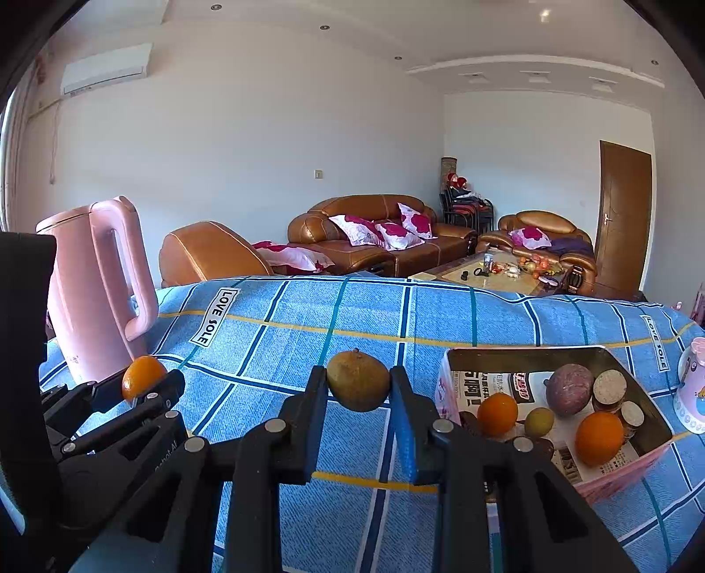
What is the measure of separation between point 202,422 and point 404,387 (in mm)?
201

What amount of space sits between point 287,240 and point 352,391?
2.596m

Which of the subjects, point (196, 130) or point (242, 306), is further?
point (196, 130)

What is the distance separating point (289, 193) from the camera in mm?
2397

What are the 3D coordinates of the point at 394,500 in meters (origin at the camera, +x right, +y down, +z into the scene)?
(0.026, 0.130, 0.143)

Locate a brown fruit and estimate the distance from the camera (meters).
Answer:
(358, 386), 0.107 meters

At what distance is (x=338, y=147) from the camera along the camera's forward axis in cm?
260.4

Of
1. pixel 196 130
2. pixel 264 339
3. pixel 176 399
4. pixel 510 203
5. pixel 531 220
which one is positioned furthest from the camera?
pixel 510 203

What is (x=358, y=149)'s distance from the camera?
2788mm

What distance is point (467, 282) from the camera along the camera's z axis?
1.464m

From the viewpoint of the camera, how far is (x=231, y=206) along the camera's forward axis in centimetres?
204.8

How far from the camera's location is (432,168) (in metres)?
3.792

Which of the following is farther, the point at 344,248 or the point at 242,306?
the point at 344,248

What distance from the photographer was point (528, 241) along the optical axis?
2725 mm

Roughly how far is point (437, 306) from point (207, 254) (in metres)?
0.988

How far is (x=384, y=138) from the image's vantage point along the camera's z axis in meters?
2.995

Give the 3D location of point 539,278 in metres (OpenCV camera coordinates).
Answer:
(1.231, -0.167, 1.499)

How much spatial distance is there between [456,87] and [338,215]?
3357 mm
